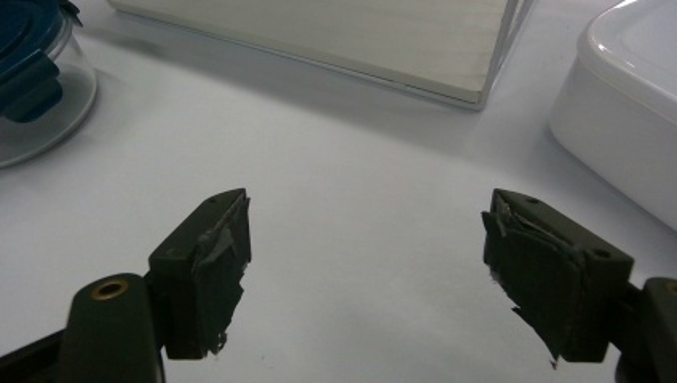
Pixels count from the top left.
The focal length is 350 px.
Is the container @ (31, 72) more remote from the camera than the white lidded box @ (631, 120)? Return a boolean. True
